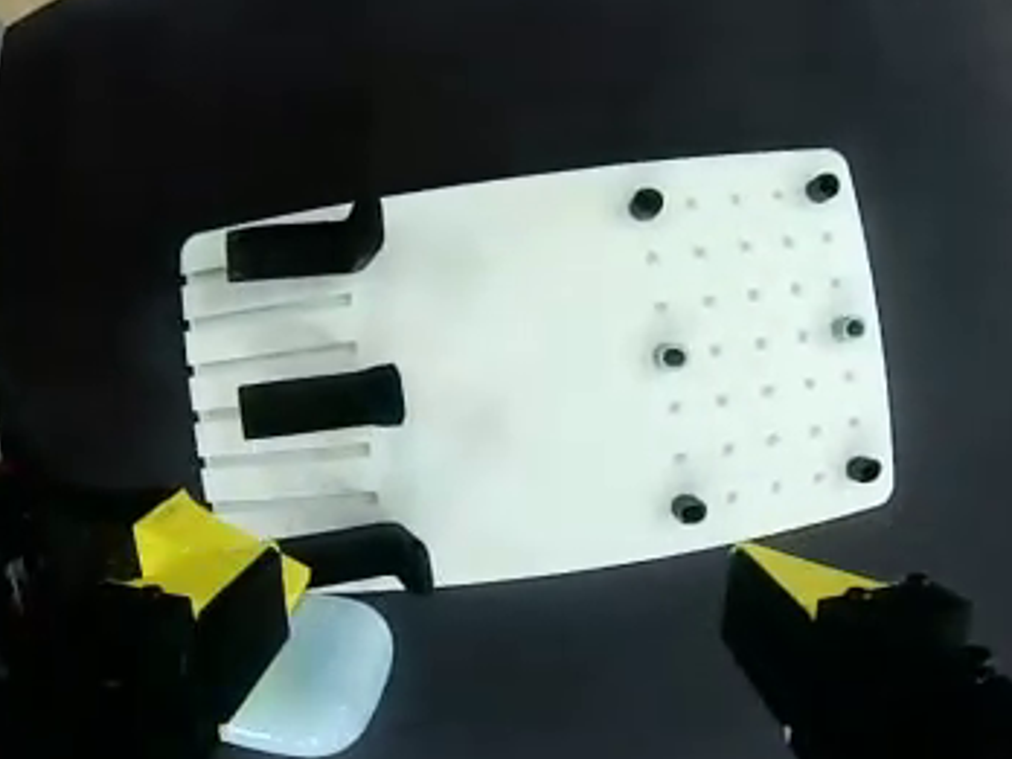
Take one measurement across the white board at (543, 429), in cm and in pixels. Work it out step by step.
Real span ≈ 15.7 cm
Opposite edges: (513, 182), (561, 571)
Apparent span = sqrt((561 - 513)^2 + (571 - 182)^2) = 392 px
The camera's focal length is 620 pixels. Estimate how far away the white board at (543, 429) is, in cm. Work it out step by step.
Depth = focal length * real span / apparent span = 620 * 15.7 / 392 = 24.8 cm
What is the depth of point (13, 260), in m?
0.247
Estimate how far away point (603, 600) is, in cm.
23.5
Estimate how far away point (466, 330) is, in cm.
23.8
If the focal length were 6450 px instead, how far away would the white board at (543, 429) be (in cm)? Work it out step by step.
Depth = focal length * real span / apparent span = 6450 * 15.7 / 392 = 258.3 cm
